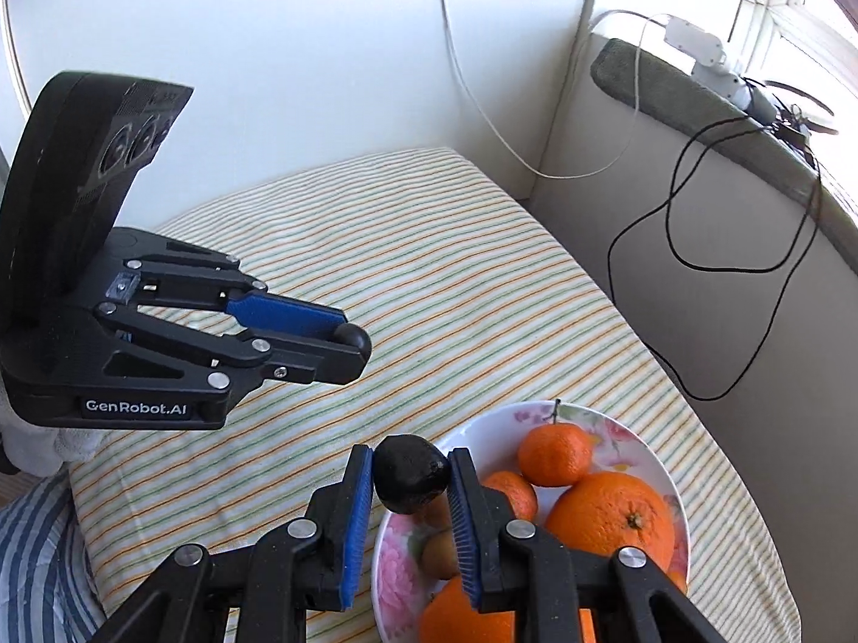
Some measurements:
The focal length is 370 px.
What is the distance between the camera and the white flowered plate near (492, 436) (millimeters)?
191 mm
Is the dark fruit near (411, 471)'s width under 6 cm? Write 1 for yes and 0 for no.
1
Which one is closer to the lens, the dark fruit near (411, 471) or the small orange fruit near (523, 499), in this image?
the dark fruit
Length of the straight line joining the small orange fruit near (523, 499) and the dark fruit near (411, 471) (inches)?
3.2 in
